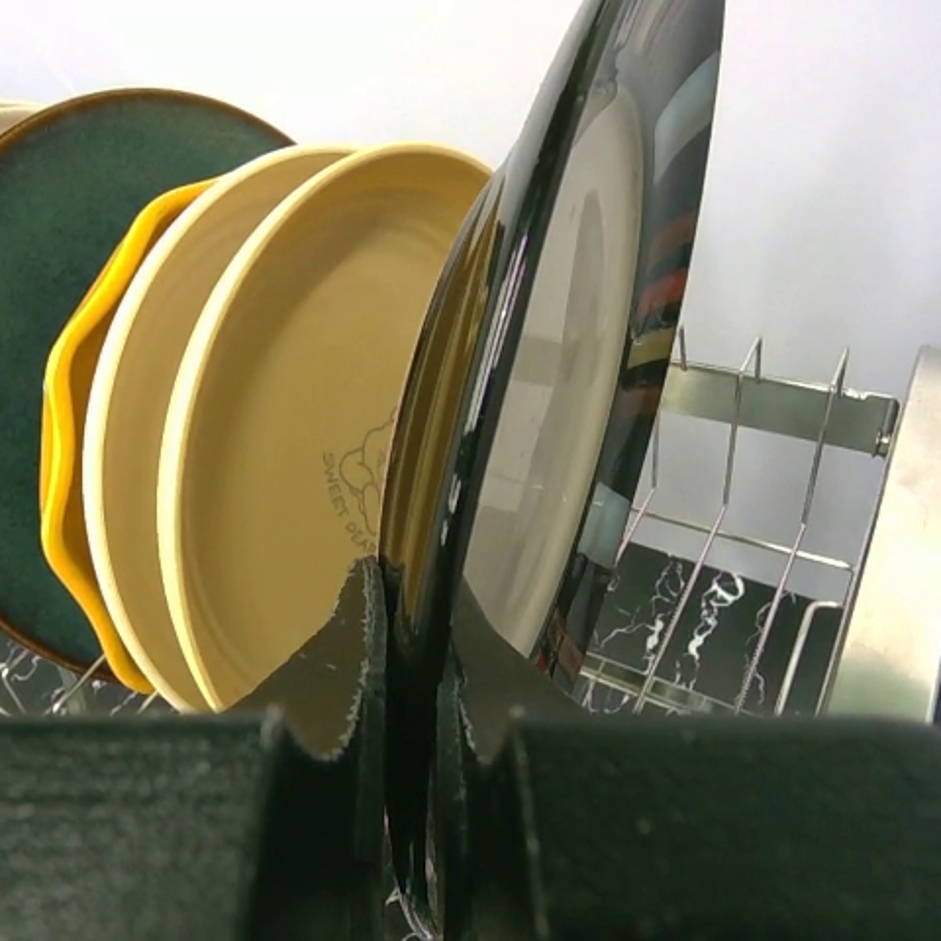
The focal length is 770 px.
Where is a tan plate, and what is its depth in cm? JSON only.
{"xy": [289, 383], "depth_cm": 21.2}
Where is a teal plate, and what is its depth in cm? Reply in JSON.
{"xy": [14, 244], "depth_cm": 23.5}
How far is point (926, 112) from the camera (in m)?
0.351
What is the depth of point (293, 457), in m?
0.220
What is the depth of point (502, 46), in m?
0.438
